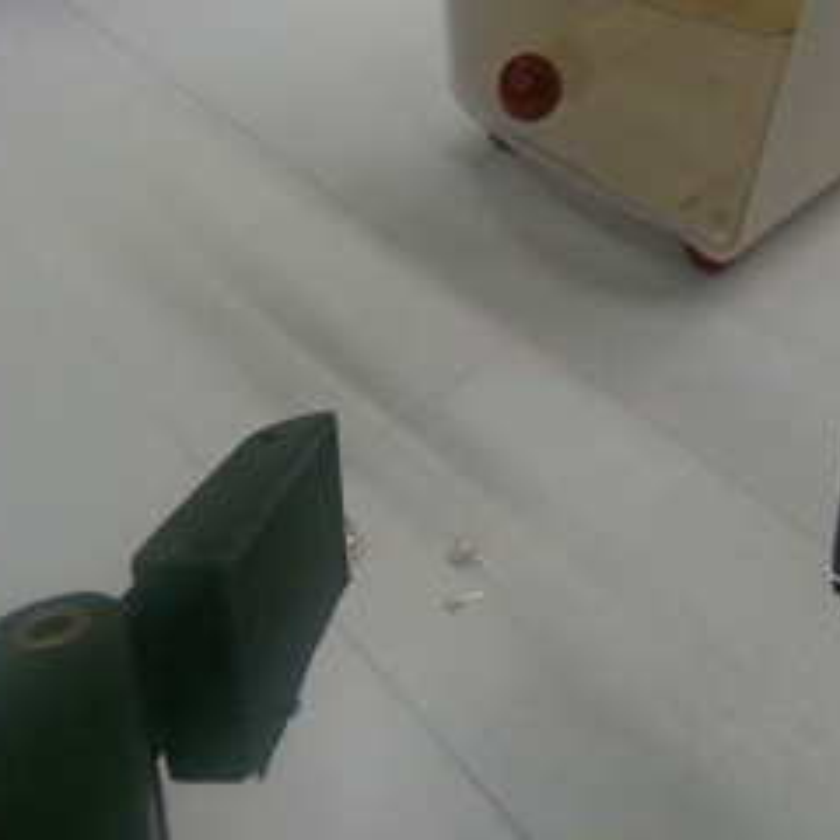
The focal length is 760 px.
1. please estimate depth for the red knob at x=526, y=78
I'd estimate 200 millimeters.
